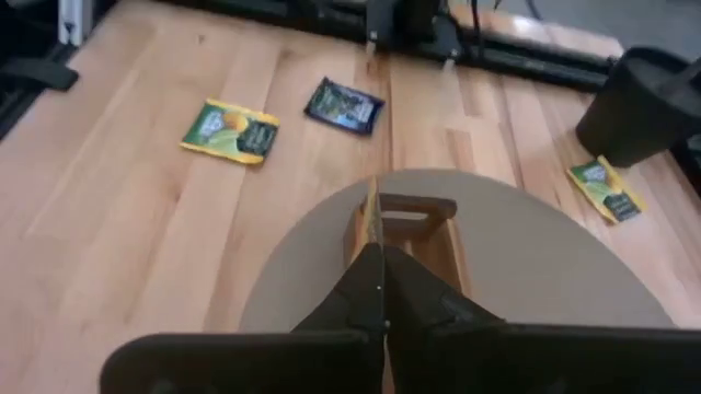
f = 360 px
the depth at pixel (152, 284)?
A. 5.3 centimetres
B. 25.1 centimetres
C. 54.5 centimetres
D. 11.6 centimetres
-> B.
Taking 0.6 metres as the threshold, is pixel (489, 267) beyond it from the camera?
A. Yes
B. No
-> B.
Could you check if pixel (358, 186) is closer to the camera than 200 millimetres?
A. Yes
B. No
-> B.
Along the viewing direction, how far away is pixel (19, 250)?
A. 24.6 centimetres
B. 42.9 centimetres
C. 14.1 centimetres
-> A.
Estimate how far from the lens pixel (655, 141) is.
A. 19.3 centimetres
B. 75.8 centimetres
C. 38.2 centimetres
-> C.
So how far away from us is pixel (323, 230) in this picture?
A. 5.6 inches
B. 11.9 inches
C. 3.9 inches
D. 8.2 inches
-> B.
